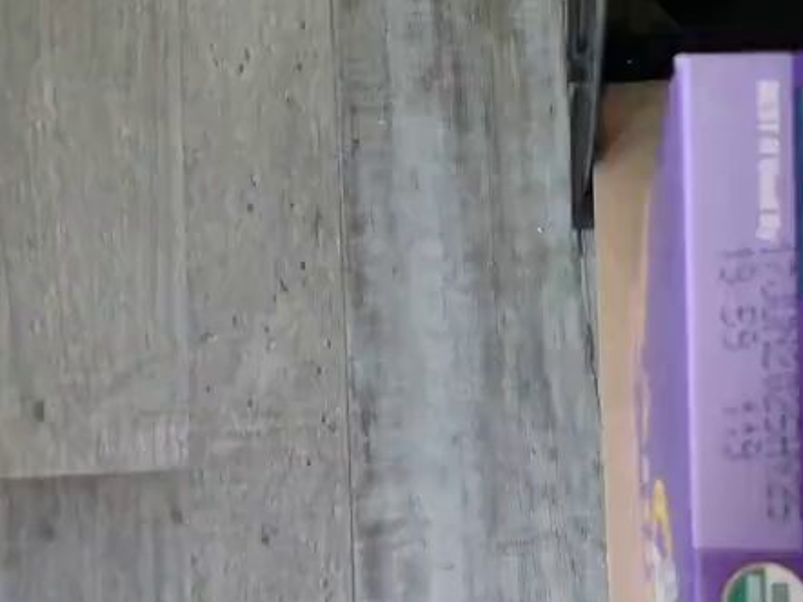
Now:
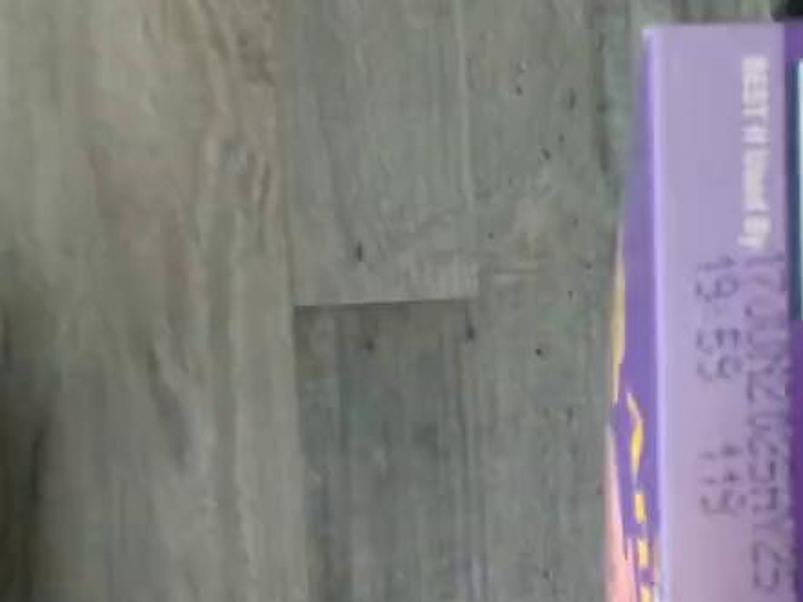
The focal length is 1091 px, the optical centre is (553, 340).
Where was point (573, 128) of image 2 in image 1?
[317, 253]
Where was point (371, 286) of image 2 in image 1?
[52, 454]
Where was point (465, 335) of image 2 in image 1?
[170, 517]
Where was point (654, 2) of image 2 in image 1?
[421, 99]
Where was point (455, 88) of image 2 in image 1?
[168, 205]
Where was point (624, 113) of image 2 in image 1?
[381, 235]
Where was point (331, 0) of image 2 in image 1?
[20, 101]
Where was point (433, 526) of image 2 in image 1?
out of view
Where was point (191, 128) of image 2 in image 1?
out of view
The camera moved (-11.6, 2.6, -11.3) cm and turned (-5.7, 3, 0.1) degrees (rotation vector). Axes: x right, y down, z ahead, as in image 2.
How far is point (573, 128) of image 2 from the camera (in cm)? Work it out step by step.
In image 1: (317, 253)
Lens distortion: small
Corrected for the turn = (317, 253) rotated by (5.7, -3, -0.1) degrees = (253, 141)
Shift in x = 253 - 573 = -320 px
Pixels from centre = 253 - 553 = -300 px
Depth = (focal length · move right - pixels from centre · move ahead) / shift = (1091 · (-11.6) - (-300) · (-11.3)) / (-320) = (-12655.6 - 3390) / (-320) = -16045.6 / (-320) = 50.1 cm
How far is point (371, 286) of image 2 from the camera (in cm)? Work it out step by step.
In image 1: (52, 454)
Lens distortion: small
Corrected for the turn = (52, 454) rotated by (5.7, -3, -0.1) degrees = (-16, 348)
Shift in x = -16 - 371 = -387 px
Pixels from centre = -16 - 553 = -569 px
Depth = (focal length · move right - pixels from centre · move ahead) / shift = (1091 · (-11.6) - (-569) · (-11.3)) / (-387) = (-12655.6 - 6429.7) / (-387) = -19085.3 / (-387) = 49.3 cm
